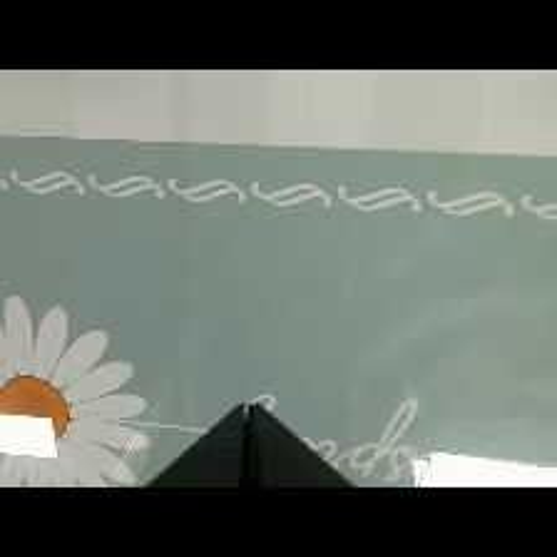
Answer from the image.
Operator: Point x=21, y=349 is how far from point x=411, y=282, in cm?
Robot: approx. 19.0 centimetres
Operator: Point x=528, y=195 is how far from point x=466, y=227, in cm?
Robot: approx. 2.5 centimetres
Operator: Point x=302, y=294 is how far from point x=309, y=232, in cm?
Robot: approx. 2.8 centimetres
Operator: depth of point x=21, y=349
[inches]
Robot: approx. 11.2 inches
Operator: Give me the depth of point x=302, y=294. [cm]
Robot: approx. 25.3 centimetres
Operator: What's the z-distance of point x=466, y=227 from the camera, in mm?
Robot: approx. 233 millimetres
